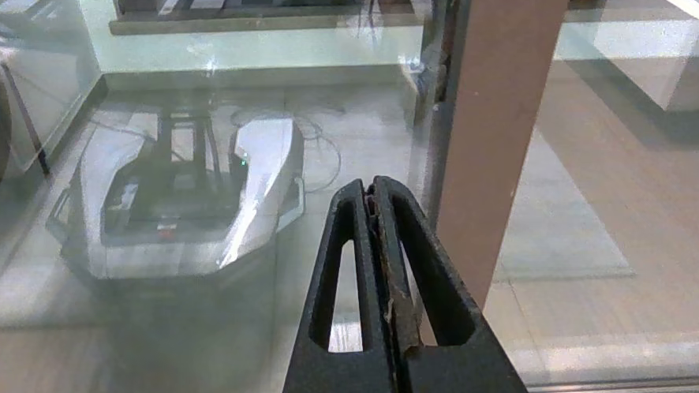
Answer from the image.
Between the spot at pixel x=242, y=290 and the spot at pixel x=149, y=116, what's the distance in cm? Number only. 28.1
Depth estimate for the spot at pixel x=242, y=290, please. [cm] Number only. 69.5
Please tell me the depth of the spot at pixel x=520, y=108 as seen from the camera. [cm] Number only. 53.1
